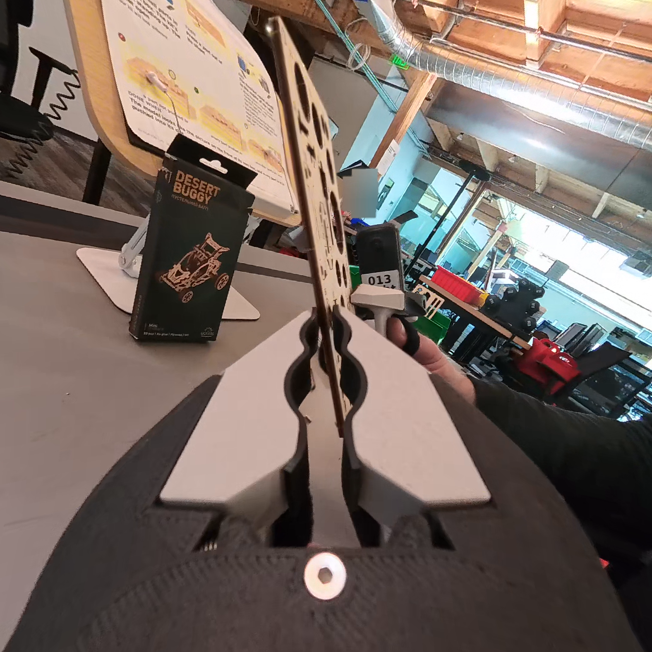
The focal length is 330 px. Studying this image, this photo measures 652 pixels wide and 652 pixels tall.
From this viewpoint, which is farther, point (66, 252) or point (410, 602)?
point (66, 252)

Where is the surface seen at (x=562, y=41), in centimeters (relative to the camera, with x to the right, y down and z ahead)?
(198.2, -236.5, 293.8)

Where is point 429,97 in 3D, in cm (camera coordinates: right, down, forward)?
(154.2, -336.6, 517.0)

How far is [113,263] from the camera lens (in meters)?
0.47

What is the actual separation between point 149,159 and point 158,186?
1.21 inches

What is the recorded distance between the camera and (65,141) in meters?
3.57

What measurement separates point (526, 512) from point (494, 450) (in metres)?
0.01

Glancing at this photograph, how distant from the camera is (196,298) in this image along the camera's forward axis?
0.38m

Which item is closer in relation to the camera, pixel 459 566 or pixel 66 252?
pixel 459 566

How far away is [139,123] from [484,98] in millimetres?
5263

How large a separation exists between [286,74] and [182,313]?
0.30m

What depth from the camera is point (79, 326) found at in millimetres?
331

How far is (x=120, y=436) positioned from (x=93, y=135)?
5026mm

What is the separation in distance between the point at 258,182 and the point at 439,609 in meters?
0.51

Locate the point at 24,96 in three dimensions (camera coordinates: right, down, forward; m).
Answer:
(-2.808, -2.115, 3.258)

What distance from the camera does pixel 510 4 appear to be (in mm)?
3757

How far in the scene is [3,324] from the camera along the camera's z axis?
11.32 inches

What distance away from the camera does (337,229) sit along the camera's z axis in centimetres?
19.6

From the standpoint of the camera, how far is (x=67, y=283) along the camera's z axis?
0.38 metres

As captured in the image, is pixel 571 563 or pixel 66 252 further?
pixel 66 252

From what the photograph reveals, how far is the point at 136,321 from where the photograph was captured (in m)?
0.34
